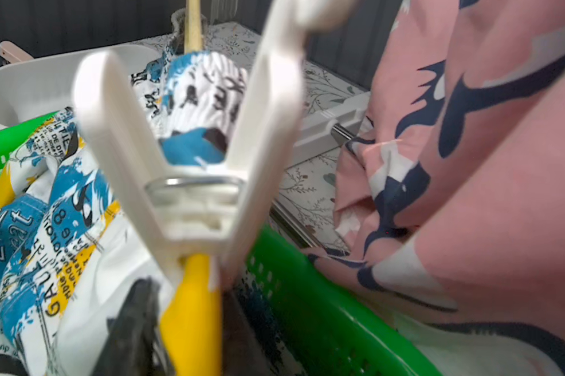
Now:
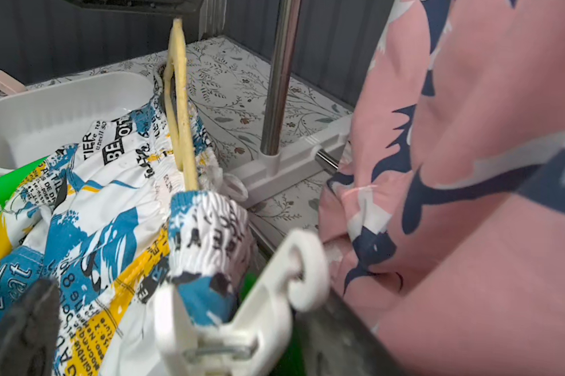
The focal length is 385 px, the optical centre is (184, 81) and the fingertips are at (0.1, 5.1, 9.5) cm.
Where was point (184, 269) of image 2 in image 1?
[174, 129]
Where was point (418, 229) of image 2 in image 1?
[458, 147]
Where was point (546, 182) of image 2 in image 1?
out of view
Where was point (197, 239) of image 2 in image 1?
[194, 97]
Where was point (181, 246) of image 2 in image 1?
[174, 108]
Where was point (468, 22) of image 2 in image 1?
out of view
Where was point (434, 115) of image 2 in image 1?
[475, 26]
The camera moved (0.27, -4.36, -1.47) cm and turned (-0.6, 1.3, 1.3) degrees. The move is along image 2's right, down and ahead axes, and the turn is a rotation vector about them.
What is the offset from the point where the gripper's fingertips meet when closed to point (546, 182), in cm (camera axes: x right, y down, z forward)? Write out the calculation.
In image 1: out of view, so can't triangulate
Depth by eye ≈ 9.9 cm
Right of the camera ≈ 9.4 cm
Down from the camera ≈ 2.4 cm
Offset = (right, down, depth) − fingertips = (9.4, 2.4, 9.9) − (0.1, 5.1, 9.5) = (9.3, -2.7, 0.4) cm
Between the fingers? no
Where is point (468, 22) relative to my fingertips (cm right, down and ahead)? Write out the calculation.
In image 1: out of view, so can't triangulate
Depth by eye ≈ 15.7 cm
Right of the camera ≈ 11.6 cm
Down from the camera ≈ -2.2 cm
Offset = (right, down, depth) − fingertips = (11.6, -2.2, 15.7) − (0.1, 5.1, 9.5) = (11.5, -7.3, 6.2) cm
Between the fingers? no
